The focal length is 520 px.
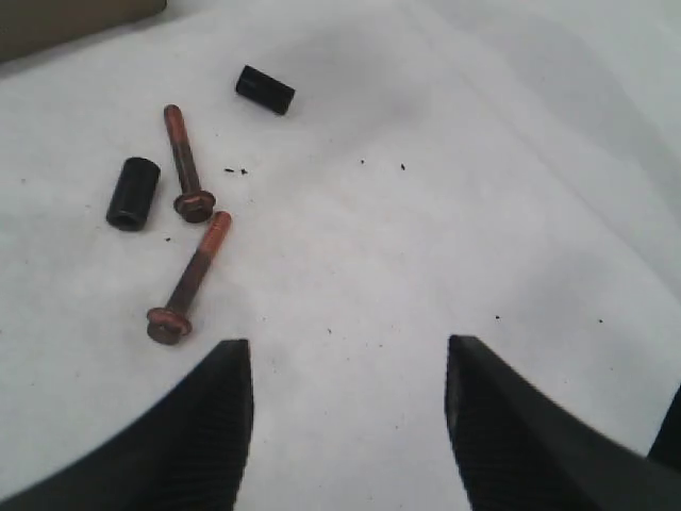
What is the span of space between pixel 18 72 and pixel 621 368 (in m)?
0.385

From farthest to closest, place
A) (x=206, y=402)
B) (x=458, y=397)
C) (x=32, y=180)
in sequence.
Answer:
(x=32, y=180)
(x=458, y=397)
(x=206, y=402)

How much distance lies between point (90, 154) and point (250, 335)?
120 mm

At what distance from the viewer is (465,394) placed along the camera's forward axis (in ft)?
0.338

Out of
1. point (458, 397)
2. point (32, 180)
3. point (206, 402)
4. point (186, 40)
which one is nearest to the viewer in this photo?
point (206, 402)

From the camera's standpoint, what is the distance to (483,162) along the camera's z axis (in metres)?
0.378

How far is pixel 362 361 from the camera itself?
26.7 cm

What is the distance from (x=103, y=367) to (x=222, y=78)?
18.2 centimetres

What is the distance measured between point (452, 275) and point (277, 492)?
15.8 cm

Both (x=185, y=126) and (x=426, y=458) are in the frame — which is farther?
(x=185, y=126)

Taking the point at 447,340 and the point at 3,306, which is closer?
the point at 3,306

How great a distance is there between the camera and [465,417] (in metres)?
0.104

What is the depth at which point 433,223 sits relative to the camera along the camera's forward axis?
331mm

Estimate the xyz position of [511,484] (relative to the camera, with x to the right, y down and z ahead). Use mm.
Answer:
(26, 38, 81)

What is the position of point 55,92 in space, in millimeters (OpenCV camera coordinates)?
(-146, -72, 272)

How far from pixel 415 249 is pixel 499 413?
9.11 inches

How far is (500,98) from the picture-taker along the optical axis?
0.424 metres

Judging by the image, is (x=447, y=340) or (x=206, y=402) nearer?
(x=206, y=402)

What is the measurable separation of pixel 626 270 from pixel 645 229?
0.182 feet

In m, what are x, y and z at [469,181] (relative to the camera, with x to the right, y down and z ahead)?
(0.089, -0.036, 0.363)

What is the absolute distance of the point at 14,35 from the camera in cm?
26.0

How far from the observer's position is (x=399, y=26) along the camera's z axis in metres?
0.417

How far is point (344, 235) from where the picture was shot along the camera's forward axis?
299 millimetres
